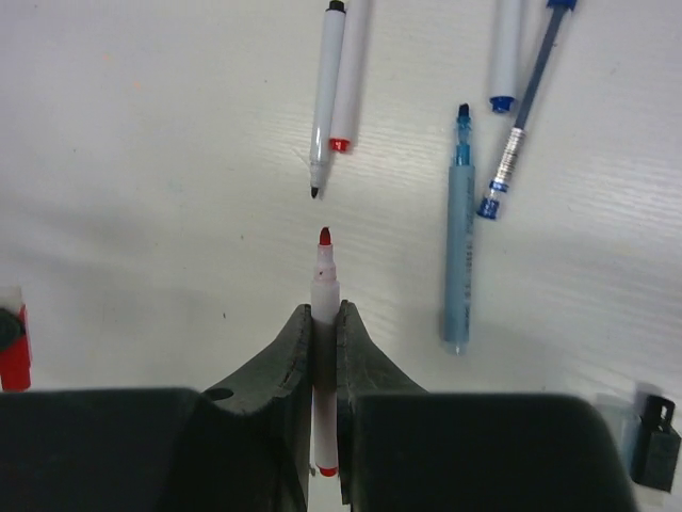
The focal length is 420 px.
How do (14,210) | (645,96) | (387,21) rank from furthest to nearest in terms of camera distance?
(14,210) → (387,21) → (645,96)

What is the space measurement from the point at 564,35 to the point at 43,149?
29.5 cm

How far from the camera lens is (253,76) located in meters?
0.210

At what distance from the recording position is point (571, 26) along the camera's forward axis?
0.162m

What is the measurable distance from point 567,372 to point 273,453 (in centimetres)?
15.7

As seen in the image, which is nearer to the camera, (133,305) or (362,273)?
(362,273)

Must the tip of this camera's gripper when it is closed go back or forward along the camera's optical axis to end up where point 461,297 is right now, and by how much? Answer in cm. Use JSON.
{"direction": "forward", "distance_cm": 2.9}

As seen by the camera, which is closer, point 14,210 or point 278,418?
point 278,418

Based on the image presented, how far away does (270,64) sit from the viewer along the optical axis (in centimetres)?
20.6

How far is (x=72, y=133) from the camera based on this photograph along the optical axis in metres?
0.254

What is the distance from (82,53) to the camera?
24.5 cm

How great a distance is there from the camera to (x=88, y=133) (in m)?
0.250

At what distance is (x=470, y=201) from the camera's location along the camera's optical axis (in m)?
0.175

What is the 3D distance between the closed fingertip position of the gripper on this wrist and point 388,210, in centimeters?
6.6

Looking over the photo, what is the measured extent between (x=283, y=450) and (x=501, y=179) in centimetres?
14.0

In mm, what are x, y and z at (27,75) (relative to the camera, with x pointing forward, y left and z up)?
(262, 198, 115)

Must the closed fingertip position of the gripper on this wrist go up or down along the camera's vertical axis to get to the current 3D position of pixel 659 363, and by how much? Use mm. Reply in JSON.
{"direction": "down", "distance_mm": 22}

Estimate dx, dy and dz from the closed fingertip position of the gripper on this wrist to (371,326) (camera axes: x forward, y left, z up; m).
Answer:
(0.053, -0.019, -0.013)

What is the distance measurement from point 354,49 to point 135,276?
176mm

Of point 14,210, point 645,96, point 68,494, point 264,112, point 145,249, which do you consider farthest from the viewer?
point 14,210

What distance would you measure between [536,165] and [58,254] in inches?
11.12

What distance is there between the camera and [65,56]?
249mm

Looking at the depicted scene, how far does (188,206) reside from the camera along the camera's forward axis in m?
0.231

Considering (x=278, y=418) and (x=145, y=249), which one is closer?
(x=278, y=418)

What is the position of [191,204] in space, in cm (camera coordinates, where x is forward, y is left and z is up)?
(23.0, 8.3, 3.0)

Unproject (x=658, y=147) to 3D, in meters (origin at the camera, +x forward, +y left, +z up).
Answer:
(0.157, -0.119, 0.042)

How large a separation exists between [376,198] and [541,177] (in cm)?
7.0
